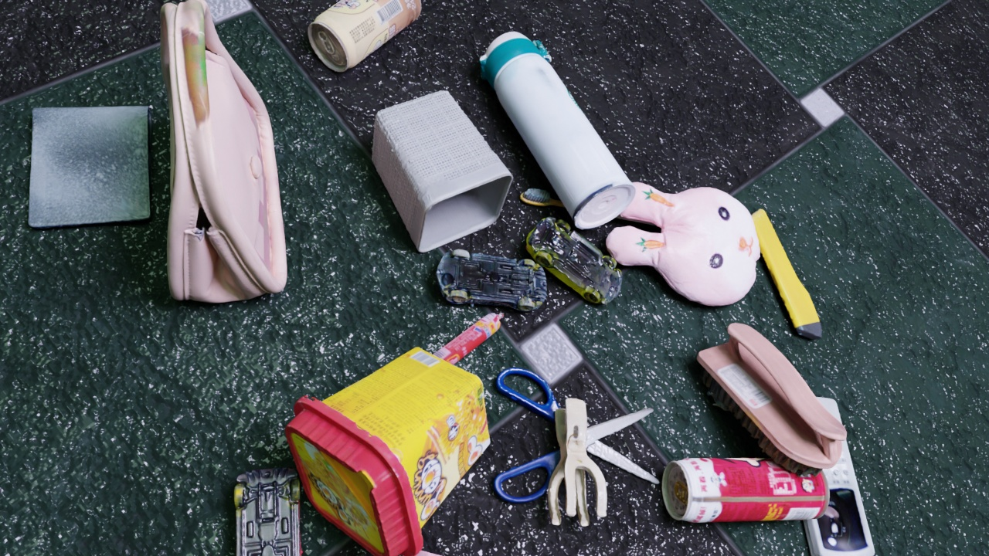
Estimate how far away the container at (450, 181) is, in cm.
66.4
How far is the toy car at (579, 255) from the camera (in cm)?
68.7
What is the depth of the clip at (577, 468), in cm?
59.9
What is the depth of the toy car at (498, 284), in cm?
65.8
